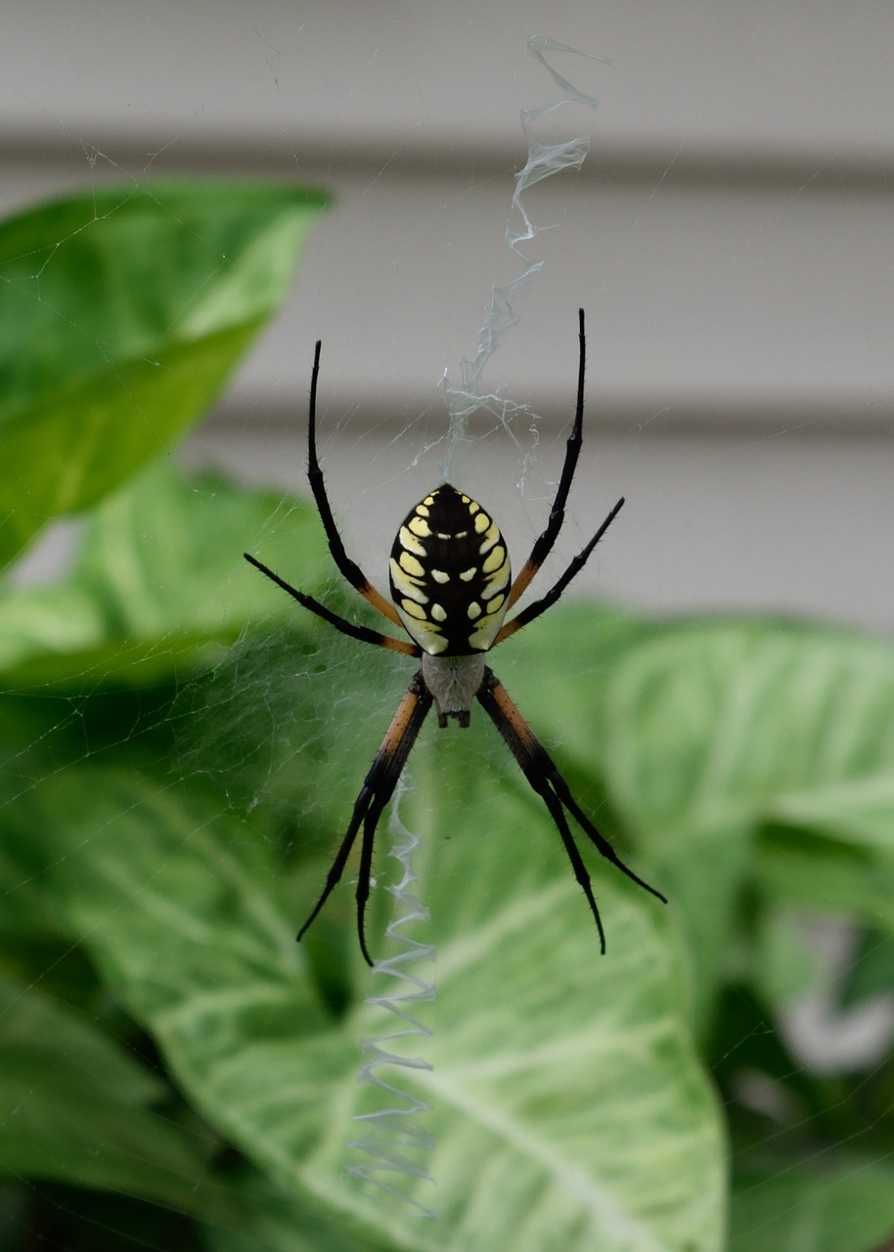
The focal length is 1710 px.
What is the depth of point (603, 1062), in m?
0.171
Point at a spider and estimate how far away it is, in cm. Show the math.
Location: (455, 645)
Edge pixels: (370, 961), (580, 314)
Size in the image = √((580 - 370)² + (961 - 314)²) = 680 px
Actual size ≈ 6.8 cm
Distance = focal length · actual size / size in the image = 1710 · 6.8 / 680 = 17.1 cm
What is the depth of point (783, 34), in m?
0.252
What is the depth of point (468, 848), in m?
0.188
